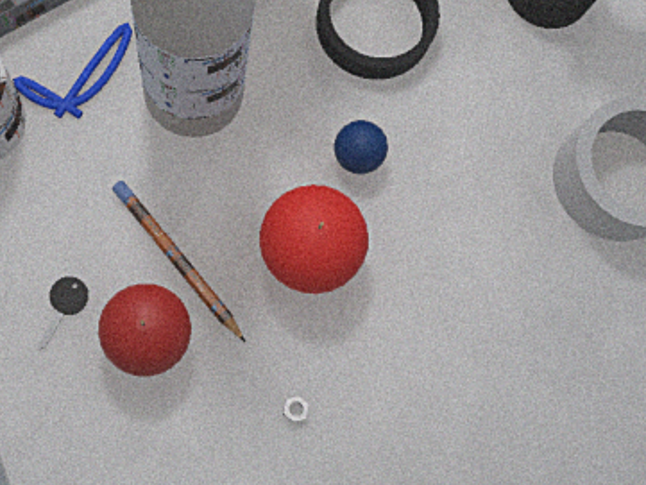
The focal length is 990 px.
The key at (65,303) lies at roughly 27 inches from the camera.
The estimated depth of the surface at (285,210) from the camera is 26 inches.
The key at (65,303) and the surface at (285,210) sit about 7 inches from each other.
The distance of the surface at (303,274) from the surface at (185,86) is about 6 inches.
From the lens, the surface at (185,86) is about 25 inches away.
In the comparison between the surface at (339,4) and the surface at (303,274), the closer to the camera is the surface at (303,274).
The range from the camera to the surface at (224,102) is 27 inches.
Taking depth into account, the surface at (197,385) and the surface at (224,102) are 8 inches apart.
